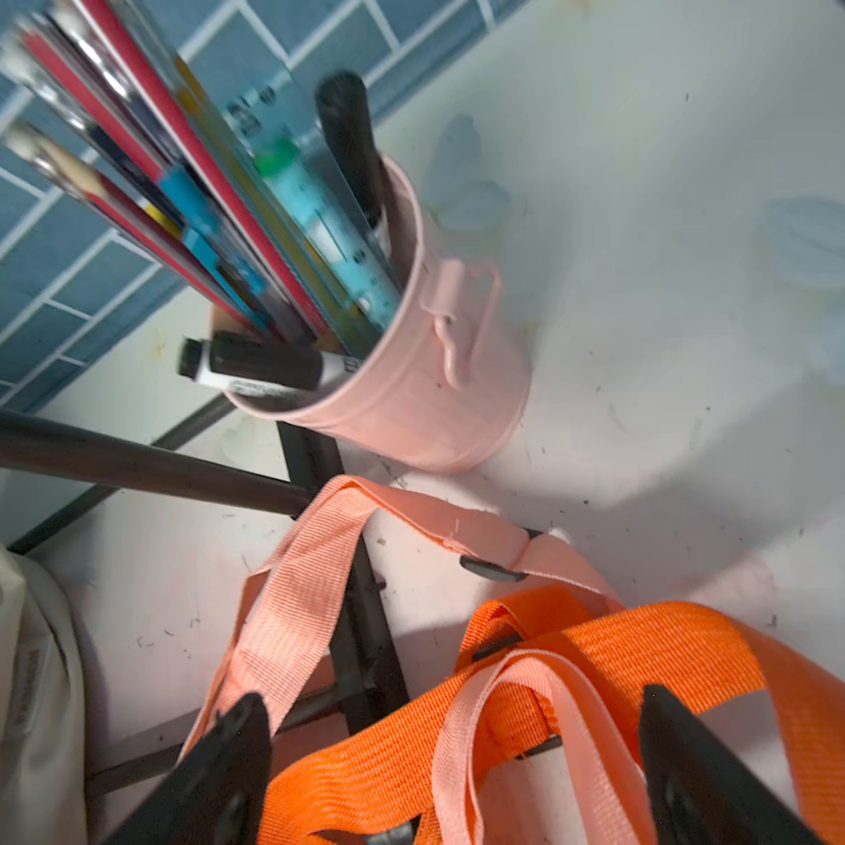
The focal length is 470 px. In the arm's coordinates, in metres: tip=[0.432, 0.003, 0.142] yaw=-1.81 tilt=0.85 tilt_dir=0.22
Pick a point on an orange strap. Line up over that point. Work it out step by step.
Orange strap: at (600, 645)
Going straight down, the gripper lands at: (553, 654)
Offset right in the image ≈ 0.017 m
Offset up in the image ≈ 0.003 m
Image right, in the arm's axes = (cos(yaw), sin(yaw)) = (cos(-1.81), sin(-1.81)) = (-0.237, -0.972)
Image up, in the arm's axes = (-sin(yaw), cos(yaw)) = (0.972, -0.237)
Move = offset right × image right + offset up × image up = 0.017 × (-0.237, -0.972) + 0.003 × (0.972, -0.237) = (-0.001, -0.017) m
Target = tip + move = (0.432, 0.003) + (-0.001, -0.017) = (0.431, -0.014) m
Distance to move = √((-0.001)² + (-0.017)²) = 0.017 m
Lined up before the move (within 0.02 m)? 0.017 < 0.02, so yes
